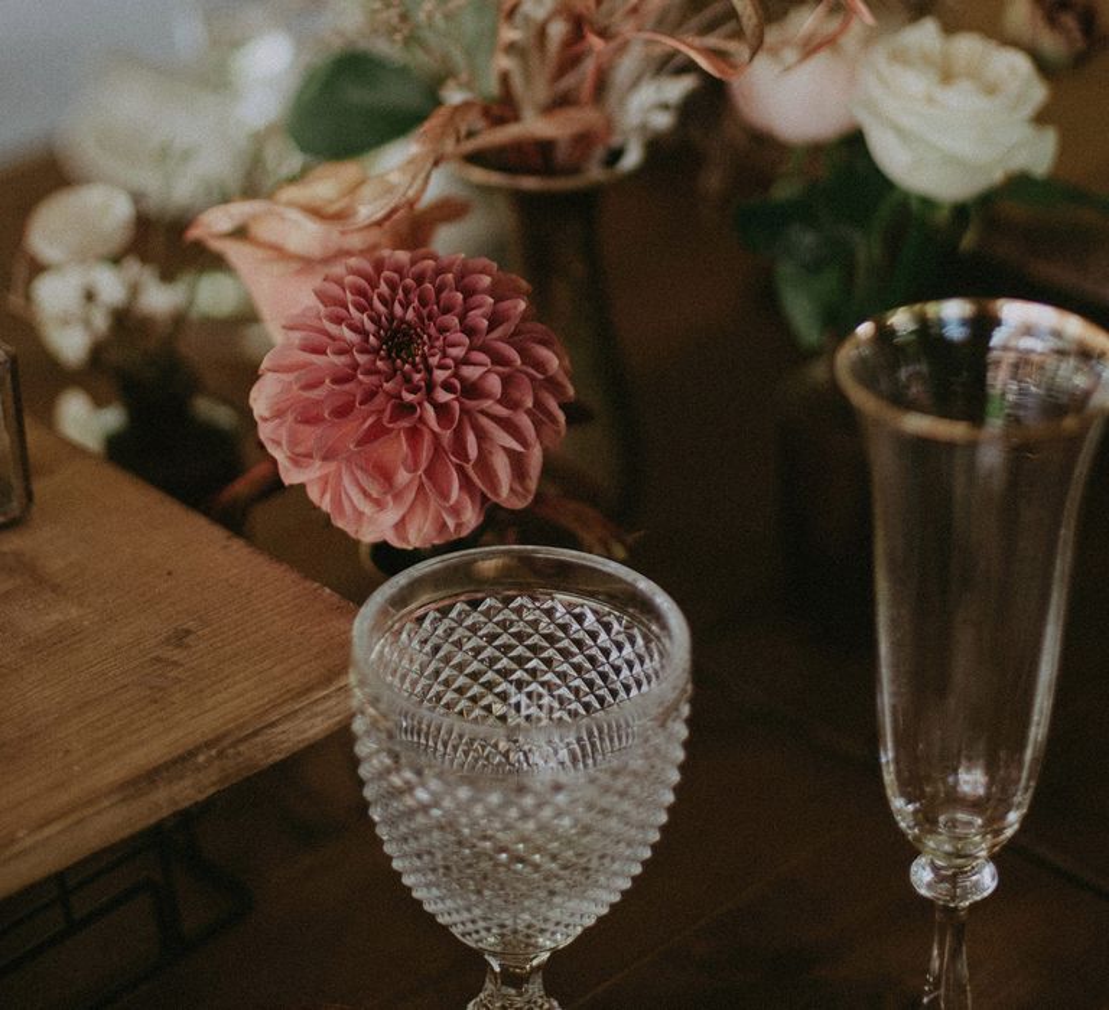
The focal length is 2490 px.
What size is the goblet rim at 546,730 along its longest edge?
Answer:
4 inches
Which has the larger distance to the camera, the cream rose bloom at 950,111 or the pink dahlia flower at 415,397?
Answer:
the cream rose bloom
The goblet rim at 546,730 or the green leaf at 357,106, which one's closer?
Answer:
the goblet rim
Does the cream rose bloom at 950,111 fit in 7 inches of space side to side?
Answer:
yes
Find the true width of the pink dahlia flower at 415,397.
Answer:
4 inches
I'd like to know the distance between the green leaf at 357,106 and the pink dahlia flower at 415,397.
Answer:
9 inches
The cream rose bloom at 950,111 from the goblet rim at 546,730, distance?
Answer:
13 inches
